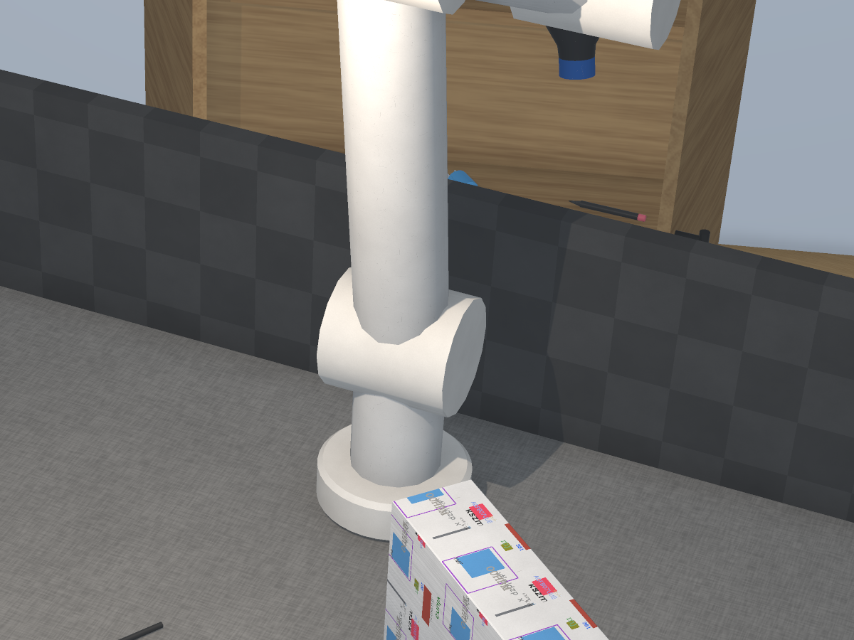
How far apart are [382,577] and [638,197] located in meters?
1.177

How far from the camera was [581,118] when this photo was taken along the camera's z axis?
2638 millimetres

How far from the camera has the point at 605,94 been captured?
261.7 cm

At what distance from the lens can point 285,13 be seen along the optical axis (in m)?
2.589

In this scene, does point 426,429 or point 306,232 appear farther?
point 306,232

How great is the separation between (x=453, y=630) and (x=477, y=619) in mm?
39

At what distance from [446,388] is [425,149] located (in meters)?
0.202

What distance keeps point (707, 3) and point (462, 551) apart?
2.856 feet

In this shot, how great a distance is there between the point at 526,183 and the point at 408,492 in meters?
1.118

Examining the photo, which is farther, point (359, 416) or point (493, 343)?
point (493, 343)

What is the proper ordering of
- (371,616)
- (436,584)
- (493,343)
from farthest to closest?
1. (493,343)
2. (371,616)
3. (436,584)

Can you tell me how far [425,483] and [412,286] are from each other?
18.9 centimetres

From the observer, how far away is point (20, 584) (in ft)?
4.977

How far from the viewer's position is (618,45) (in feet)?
8.464

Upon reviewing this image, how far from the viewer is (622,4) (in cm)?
136.6

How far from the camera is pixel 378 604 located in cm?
152.1

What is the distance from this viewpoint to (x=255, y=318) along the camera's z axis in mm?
1755

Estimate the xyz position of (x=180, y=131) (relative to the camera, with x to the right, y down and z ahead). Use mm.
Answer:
(-197, -150, 1687)

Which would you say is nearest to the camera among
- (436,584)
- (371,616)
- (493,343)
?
(436,584)

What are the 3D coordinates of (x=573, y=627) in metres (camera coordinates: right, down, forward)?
(0.088, 0.183, 1.261)

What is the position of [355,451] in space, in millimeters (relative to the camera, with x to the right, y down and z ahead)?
(-54, 98, 1586)

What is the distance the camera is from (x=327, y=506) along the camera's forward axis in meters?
1.594

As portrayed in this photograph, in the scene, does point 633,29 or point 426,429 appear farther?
point 426,429
